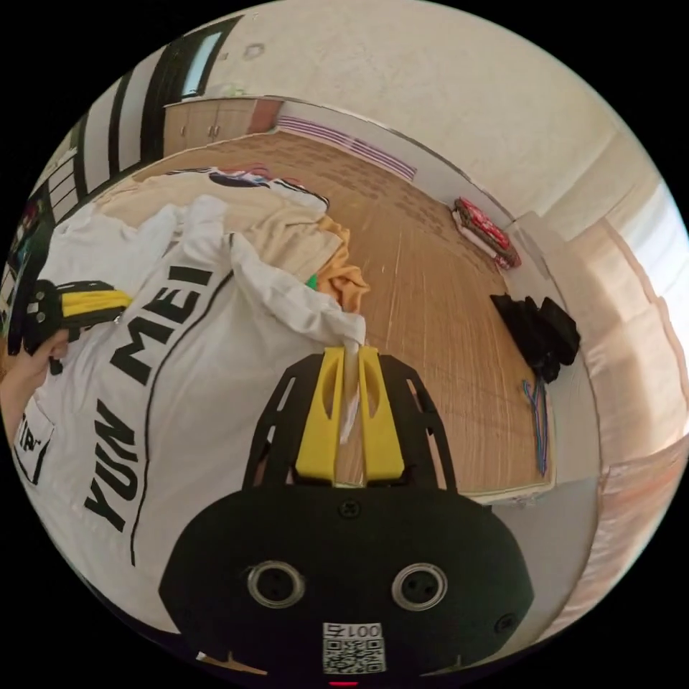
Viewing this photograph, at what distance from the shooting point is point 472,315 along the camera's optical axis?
640 millimetres

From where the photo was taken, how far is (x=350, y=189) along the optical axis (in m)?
0.76

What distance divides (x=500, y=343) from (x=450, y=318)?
29.6cm

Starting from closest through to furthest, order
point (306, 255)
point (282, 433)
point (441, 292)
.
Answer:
point (282, 433) < point (306, 255) < point (441, 292)

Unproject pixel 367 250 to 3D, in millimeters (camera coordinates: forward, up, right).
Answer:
(550, 287, 60)

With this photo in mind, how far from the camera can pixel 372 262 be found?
53.1 centimetres

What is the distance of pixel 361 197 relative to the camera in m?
0.75

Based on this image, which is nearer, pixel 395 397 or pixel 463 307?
pixel 395 397

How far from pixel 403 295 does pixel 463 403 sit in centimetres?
32.0

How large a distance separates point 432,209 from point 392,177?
1.453 feet

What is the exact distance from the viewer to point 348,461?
27.8 centimetres

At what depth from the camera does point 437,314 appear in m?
0.54

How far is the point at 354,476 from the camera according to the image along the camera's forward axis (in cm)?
27.0

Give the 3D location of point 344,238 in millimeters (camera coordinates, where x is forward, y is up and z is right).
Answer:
(384, 229, -6)

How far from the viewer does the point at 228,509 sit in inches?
1.57

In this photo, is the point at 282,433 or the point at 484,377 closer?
the point at 282,433

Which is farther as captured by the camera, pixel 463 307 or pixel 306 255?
pixel 463 307

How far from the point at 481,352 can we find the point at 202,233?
74.2 cm

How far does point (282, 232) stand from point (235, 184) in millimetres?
290

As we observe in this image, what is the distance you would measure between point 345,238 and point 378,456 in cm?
42.1

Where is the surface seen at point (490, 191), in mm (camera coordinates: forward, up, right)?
(1173, 1388, 1277)

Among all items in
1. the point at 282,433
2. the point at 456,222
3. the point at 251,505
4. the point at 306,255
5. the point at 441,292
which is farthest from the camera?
the point at 456,222

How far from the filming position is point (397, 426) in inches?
2.80
